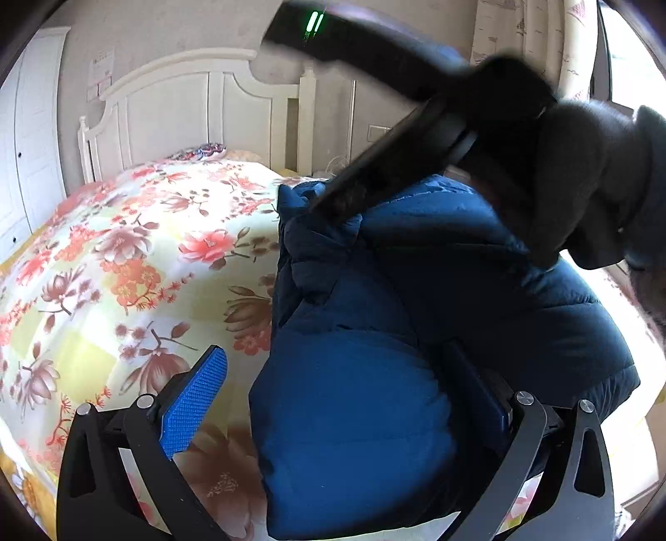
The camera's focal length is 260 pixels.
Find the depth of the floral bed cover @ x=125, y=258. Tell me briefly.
Maybe 20.8 cm.

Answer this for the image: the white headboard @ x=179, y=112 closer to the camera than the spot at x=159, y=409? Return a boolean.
false

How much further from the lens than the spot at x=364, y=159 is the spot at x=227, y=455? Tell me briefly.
by 2.7 cm

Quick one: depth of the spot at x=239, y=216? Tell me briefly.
The spot at x=239, y=216 sits about 36.5 cm away.

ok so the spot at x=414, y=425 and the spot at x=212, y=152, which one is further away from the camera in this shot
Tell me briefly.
the spot at x=212, y=152

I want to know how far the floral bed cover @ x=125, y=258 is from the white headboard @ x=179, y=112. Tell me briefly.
Roughly 119.2 cm.

